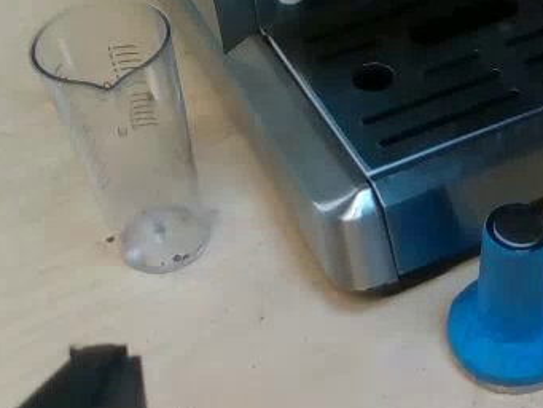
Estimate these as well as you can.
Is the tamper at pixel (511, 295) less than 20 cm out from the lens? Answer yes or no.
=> no
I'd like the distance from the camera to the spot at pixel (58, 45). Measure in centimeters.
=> 38.2 cm
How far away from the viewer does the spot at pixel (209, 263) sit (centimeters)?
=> 43.7 cm
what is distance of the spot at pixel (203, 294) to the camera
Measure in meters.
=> 0.425 m
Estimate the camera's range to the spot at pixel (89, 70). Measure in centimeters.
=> 39.9 cm
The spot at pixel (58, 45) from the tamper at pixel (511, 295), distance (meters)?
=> 0.197 m
